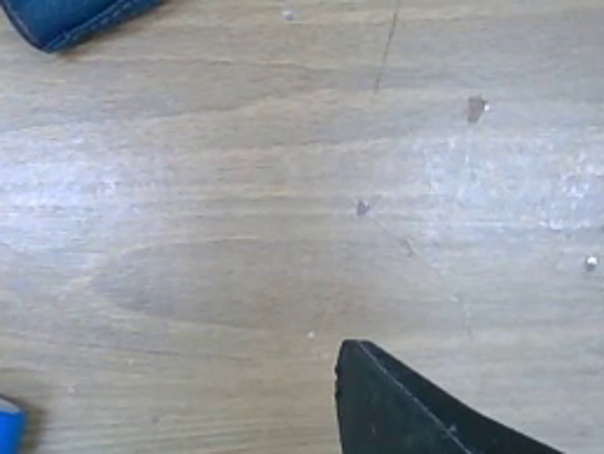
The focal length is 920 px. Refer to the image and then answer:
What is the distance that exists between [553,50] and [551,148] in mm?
31

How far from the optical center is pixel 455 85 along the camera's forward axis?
1.002 feet

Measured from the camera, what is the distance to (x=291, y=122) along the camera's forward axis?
0.307 metres

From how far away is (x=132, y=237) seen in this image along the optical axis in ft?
1.007

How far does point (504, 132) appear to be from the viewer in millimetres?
304

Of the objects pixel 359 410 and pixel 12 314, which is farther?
pixel 12 314

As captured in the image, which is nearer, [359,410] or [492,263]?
[359,410]

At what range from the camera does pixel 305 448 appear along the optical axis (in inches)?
11.87

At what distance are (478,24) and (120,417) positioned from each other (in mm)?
173

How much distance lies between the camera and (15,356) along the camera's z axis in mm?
307

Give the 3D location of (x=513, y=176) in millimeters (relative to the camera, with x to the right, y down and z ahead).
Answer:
(65, -16, 303)

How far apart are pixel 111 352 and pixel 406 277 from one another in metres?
0.100

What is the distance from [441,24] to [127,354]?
149mm

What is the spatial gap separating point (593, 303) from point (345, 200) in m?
0.082

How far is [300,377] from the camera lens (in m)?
0.303

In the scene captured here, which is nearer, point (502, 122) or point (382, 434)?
point (382, 434)

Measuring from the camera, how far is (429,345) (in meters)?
0.302

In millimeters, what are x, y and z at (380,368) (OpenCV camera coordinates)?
(11, 20, 132)

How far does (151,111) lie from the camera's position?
0.309 m

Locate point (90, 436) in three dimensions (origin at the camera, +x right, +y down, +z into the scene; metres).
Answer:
(-0.072, 0.071, 0.304)

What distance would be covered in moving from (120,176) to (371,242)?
8.6 centimetres
